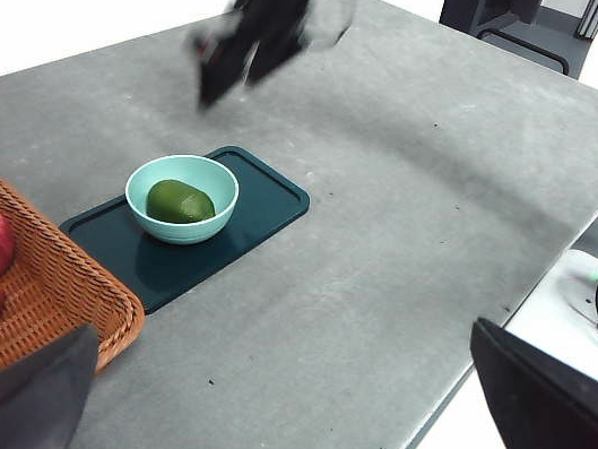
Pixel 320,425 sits 45 centimeters from the camera.
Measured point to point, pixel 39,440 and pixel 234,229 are 51 centimeters apart.
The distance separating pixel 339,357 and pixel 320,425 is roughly 7 centimeters.
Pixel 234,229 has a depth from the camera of 61 centimeters.
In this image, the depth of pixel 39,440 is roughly 10 centimeters.
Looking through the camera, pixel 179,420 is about 44 centimeters away.
